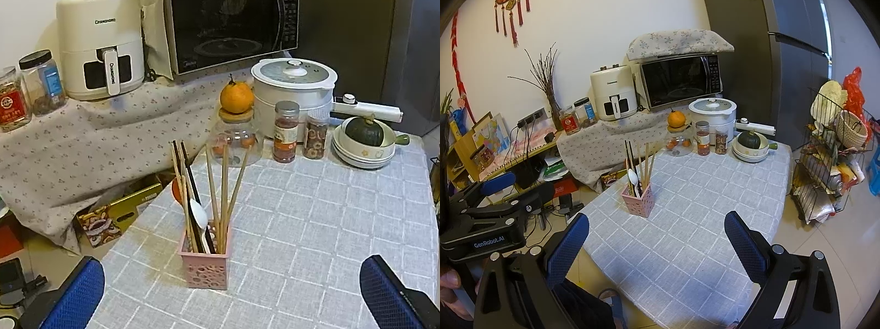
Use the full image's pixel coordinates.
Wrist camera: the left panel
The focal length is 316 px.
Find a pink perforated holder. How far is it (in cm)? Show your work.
Position in the image: (207, 260)
Edge pixels: (180, 255), (228, 259)
Size in the image = √((228 − 180)² + (259 − 255)²) = 48 px
Actual size ≈ 7.3 cm
Distance = focal length × actual size / size in the image = 316 × 7.3 / 48 = 48.1 cm
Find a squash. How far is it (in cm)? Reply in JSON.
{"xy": [363, 132], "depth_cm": 72.4}
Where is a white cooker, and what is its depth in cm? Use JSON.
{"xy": [293, 84], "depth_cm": 74.1}
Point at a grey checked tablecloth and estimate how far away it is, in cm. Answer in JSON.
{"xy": [285, 299], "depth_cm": 49.4}
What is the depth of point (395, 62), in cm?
88.8
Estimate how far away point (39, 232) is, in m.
0.768
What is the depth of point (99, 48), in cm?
70.2
